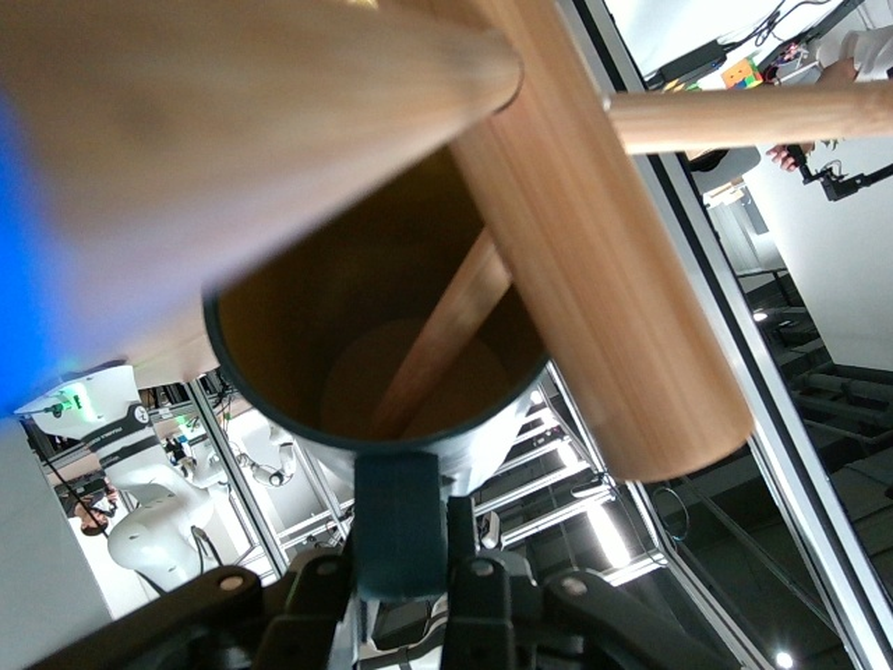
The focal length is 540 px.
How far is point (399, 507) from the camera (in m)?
0.106
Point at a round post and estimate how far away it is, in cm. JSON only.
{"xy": [614, 265], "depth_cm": 7.6}
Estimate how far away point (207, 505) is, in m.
1.144
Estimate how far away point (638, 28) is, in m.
0.715
